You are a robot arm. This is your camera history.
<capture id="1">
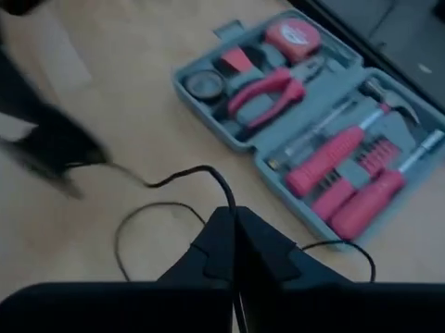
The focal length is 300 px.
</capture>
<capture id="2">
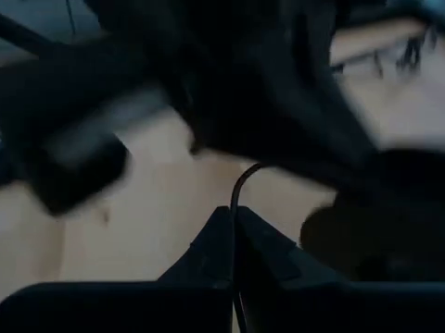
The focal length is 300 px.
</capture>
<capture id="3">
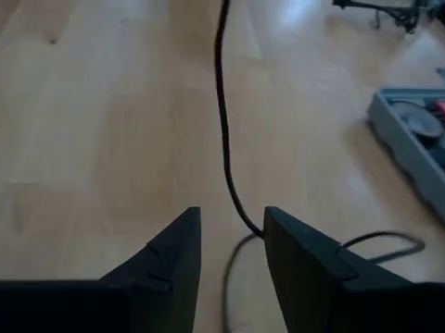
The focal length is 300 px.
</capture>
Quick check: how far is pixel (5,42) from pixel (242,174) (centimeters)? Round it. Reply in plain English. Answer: Roughly 20 cm.
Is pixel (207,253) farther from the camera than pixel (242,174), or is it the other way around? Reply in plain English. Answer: That would be pixel (242,174).
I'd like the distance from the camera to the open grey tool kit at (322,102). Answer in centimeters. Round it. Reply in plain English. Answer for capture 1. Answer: It's 33 cm away.
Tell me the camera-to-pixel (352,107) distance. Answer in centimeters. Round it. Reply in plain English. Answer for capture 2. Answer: Around 12 cm.
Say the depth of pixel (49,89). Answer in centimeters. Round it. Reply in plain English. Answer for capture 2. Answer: I'd say 7 cm.
